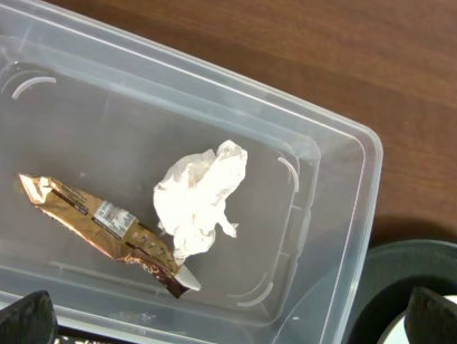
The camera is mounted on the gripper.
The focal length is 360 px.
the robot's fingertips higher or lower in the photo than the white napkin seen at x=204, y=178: lower
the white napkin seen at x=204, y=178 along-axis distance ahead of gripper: 20.0 cm
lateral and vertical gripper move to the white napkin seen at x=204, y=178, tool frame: 2.4 cm to the left / 5.8 cm down
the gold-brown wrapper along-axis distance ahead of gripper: 18.1 cm
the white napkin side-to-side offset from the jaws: 2.4 cm to the left
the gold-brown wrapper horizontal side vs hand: left
